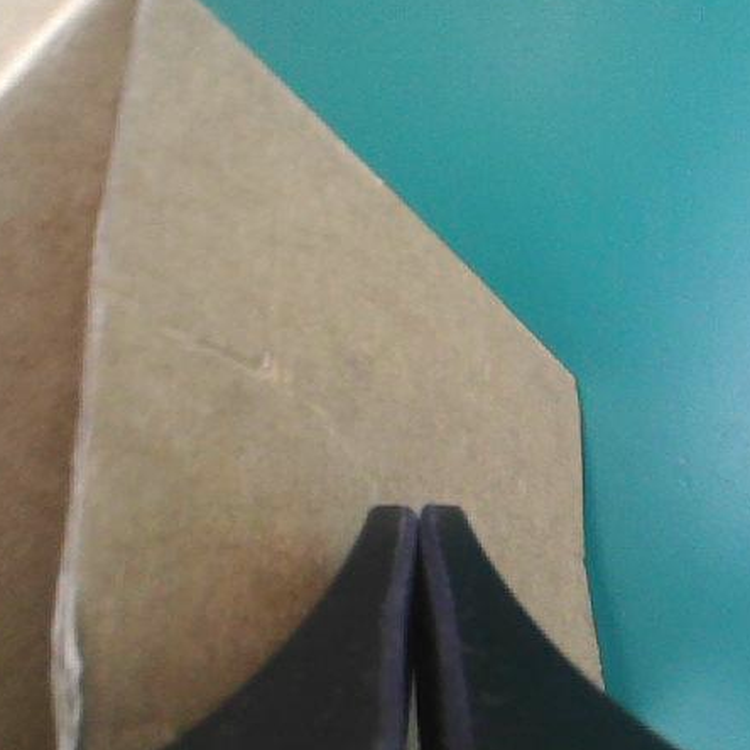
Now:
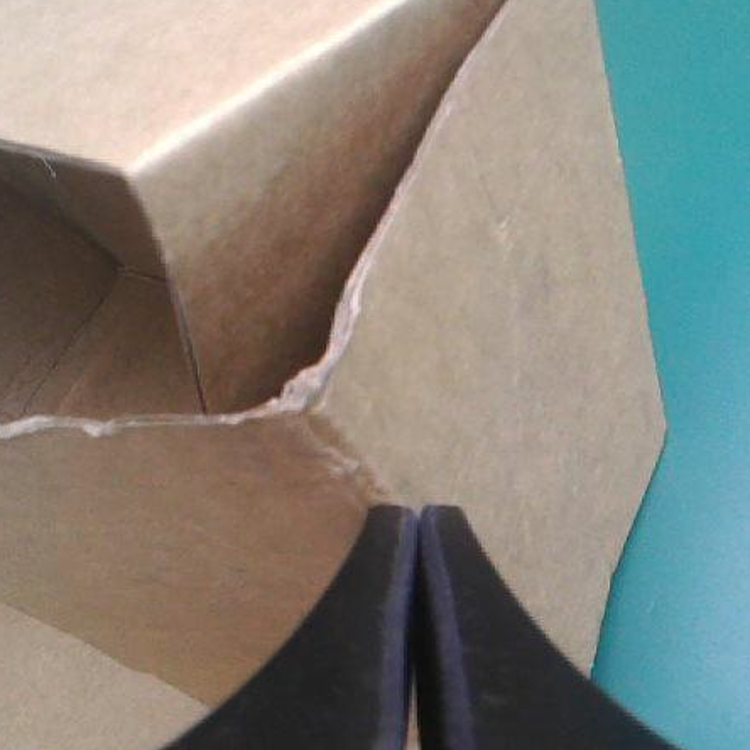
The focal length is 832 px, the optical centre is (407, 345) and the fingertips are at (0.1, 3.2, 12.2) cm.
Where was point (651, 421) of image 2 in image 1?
[556, 390]
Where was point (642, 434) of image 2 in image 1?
[553, 409]
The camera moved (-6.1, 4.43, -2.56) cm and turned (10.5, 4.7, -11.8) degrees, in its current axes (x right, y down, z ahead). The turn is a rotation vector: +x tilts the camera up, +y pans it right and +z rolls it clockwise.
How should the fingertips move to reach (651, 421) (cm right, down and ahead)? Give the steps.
Same point in image 1: (556, 390)
Lens distortion: small
Without the rotation = (556, 390) rotated by (-10.5, -4.7, 11.8) degrees = (462, 567)
Disparity in x = 462 - 651 = -189 px
Pixels from centre = 462 - 407 = 55 px
Depth = (focal length · move right - pixels from centre · move ahead) / disparity = (832 · (-6.1) - 55 · (-2.56)) / (-189) = (-5075.2 - (-140.8)) / (-189) = -4934.4 / (-189) = 26.1 cm
Right of the camera = (x - centre x) · depth / focal length = (651 - 407) · 26.1 / 832 = 7.7 cm
Down from the camera = (y - centre y) · depth / focal length = (421 - 345) · 26.1 / 832 = 2.4 cm
From the fingertips = (right, down, depth) - fingertips = (7.7, 2.4, 26.1) - (0.1, 3.2, 12.2) = (7.6, -0.8, 13.9) cm
Is that point where the fingertips would close? no
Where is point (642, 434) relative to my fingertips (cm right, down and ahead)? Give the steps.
Same point in image 1: (553, 409)
Lens distortion: small
Without the rotation = (553, 409) rotated by (-10.5, -4.7, 11.8) degrees = (455, 586)
Disparity in x = 455 - 642 = -187 px
Pixels from centre = 455 - 407 = 48 px
Depth = (focal length · move right - pixels from centre · move ahead) / disparity = (832 · (-6.1) - 48 · (-2.56)) / (-187) = (-5075.2 - (-122.88)) / (-187) = -4952.32 / (-187) = 26.5 cm
Right of the camera = (x - centre x) · depth / focal length = (642 - 407) · 26.5 / 832 = 7.5 cm
Down from the camera = (y - centre y) · depth / focal length = (434 - 345) · 26.5 / 832 = 2.8 cm
From the fingertips = (right, down, depth) - fingertips = (7.5, 2.8, 26.5) - (0.1, 3.2, 12.2) = (7.4, -0.4, 14.3) cm
Is that point where the fingertips would close? no
